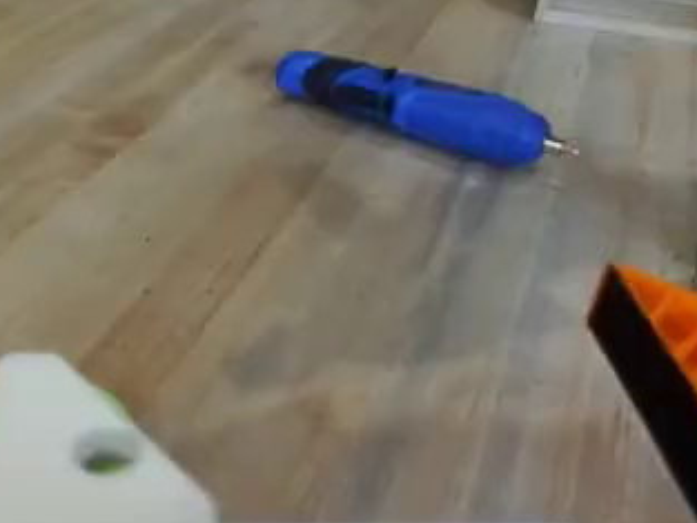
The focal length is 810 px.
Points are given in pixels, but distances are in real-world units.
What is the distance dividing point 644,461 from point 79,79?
1.613 feet

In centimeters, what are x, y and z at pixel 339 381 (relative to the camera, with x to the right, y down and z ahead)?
(-0.5, 5.8, 40.0)

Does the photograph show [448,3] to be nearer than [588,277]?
No

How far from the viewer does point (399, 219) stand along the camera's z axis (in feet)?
1.704

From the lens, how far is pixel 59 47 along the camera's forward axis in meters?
0.682

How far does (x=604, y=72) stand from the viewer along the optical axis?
0.732 metres

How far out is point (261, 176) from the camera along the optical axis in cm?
54.5

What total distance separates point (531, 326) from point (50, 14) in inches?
21.67

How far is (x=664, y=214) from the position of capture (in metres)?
0.556

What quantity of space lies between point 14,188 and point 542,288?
1.082 feet

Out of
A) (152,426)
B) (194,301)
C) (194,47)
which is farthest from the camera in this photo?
(194,47)

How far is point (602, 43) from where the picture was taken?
79.0 centimetres

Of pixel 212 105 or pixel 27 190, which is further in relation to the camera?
pixel 212 105

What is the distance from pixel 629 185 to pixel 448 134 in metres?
0.124

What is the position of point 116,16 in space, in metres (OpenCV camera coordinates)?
(-0.221, -0.235, 0.750)

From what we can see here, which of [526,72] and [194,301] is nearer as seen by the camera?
[194,301]

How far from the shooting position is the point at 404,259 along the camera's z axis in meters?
0.485

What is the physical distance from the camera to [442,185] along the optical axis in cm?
55.7

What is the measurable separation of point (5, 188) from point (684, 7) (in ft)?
2.066

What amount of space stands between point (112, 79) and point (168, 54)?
2.59 inches

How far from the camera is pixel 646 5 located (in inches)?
31.60

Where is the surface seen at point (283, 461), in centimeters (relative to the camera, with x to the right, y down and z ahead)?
(-2.9, 8.8, 35.6)

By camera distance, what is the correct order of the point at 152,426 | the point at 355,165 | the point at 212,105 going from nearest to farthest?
the point at 152,426, the point at 355,165, the point at 212,105
